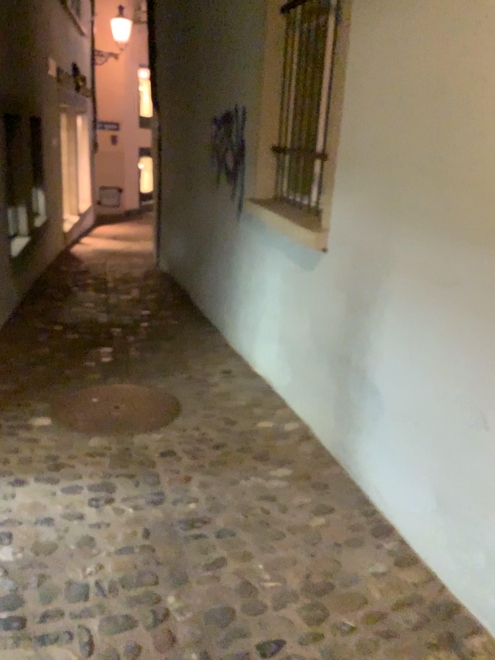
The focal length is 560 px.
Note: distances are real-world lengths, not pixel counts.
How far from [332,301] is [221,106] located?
103 inches

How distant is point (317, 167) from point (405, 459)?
158cm

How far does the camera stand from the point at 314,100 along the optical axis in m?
3.22

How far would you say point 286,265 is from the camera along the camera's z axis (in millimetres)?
3354

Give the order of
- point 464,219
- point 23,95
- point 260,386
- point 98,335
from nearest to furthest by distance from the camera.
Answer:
point 464,219 < point 260,386 < point 98,335 < point 23,95

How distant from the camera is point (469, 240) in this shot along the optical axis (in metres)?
1.66

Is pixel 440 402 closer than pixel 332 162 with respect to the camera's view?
Yes

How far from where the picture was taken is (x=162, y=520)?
214 cm

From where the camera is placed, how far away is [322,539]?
80.4 inches

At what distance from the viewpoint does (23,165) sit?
473 centimetres

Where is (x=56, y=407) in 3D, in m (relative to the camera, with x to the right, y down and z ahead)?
(-1.04, 0.47, 3.08)

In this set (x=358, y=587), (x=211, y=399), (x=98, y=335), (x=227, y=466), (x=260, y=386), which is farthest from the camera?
(x=98, y=335)

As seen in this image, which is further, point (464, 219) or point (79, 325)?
point (79, 325)

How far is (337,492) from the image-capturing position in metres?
2.33

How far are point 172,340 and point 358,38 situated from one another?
2623 millimetres

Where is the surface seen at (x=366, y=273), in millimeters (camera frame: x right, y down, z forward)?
(499, -206, 2332)

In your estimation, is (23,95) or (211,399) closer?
(211,399)

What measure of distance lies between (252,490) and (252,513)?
16cm

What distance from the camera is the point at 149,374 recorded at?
12.0 ft

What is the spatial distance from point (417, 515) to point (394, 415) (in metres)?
0.37

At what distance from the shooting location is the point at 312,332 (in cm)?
294

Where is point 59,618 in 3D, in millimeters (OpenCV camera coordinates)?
(-553, 875, 1652)

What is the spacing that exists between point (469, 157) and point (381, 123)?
601 millimetres
